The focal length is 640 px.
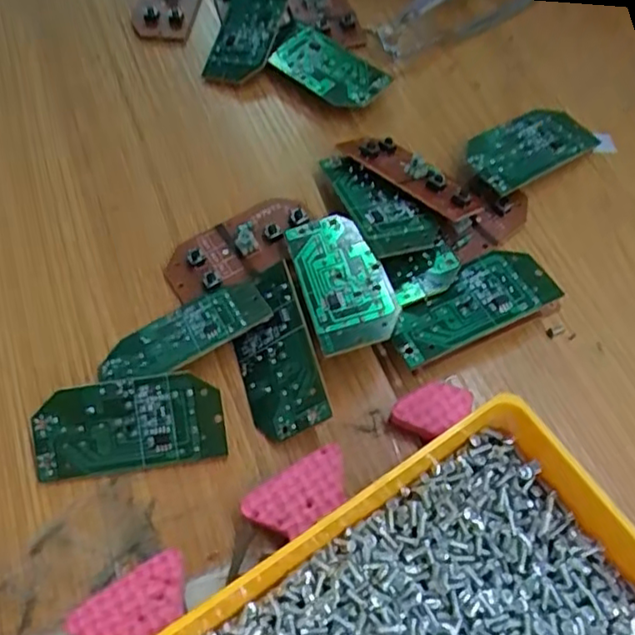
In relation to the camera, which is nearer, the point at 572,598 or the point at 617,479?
the point at 572,598

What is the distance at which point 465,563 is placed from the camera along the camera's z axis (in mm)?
166

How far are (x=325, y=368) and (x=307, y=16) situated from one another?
7.58 inches

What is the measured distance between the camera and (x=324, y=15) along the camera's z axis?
0.314 metres

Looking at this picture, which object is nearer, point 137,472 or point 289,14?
point 137,472

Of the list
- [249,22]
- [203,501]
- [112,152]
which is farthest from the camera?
[249,22]

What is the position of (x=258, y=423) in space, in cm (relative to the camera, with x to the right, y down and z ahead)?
(-2.0, 3.6, 21.6)

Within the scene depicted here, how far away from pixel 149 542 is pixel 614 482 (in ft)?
0.491

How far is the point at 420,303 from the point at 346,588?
0.324 feet

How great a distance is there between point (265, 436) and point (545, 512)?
90 millimetres

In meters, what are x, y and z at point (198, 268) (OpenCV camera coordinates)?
(-0.045, -0.018, 0.243)

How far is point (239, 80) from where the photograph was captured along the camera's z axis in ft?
0.968

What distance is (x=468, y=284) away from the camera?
22.6 cm

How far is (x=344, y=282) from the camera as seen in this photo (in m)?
0.222

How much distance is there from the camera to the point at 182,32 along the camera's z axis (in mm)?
313

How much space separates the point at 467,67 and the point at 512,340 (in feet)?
0.445

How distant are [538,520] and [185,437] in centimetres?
10.9

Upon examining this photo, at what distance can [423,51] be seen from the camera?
0.952ft

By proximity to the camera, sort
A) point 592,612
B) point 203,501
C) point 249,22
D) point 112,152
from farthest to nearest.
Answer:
1. point 249,22
2. point 112,152
3. point 203,501
4. point 592,612

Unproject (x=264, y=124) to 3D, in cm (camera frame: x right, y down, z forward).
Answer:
(-2.4, -8.7, 29.1)

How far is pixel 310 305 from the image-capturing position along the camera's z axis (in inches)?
8.54

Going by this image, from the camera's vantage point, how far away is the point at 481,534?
0.550 ft
